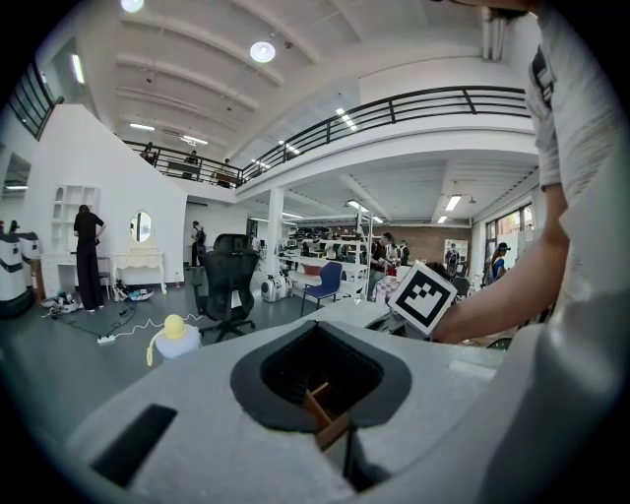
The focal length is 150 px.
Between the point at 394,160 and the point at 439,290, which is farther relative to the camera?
the point at 394,160

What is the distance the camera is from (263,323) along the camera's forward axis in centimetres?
187.4

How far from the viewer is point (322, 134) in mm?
2919

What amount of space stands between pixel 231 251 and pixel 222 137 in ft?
25.502

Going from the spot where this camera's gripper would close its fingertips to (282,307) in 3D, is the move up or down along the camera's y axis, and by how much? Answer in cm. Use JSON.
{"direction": "down", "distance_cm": 99.1}

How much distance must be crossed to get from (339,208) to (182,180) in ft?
17.448

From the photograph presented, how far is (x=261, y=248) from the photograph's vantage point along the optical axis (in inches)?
227.79

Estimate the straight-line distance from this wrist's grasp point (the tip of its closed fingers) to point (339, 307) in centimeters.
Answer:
86.7

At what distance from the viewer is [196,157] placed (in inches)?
143.34

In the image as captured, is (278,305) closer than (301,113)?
Yes

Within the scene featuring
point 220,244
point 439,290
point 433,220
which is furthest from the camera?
point 433,220

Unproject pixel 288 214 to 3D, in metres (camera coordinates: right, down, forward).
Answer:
(-0.961, -1.228, 5.347)

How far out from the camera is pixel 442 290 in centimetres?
14.7

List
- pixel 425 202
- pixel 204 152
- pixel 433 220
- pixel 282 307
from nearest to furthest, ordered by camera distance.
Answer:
1. pixel 282 307
2. pixel 425 202
3. pixel 433 220
4. pixel 204 152

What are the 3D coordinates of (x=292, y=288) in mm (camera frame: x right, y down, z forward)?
(-460, 860, 2997)

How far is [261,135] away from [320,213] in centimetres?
384.9

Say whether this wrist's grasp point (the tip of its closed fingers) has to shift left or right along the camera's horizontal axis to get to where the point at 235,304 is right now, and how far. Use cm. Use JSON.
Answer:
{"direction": "left", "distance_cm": 75.7}

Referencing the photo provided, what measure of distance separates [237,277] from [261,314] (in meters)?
1.114

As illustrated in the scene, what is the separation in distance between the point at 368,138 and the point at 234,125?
20.734ft

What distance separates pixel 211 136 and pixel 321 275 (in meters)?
8.128

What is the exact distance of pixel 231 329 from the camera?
140.6 centimetres

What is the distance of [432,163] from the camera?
82.50 inches

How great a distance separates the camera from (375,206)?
14.938 feet

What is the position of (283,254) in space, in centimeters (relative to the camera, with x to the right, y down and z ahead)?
(-74.6, 16.3, 341.2)

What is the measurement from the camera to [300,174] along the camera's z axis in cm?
285.2

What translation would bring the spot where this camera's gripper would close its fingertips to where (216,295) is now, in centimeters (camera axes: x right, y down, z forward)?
(-91.2, 39.0, 107.1)

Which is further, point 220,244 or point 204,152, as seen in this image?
point 204,152
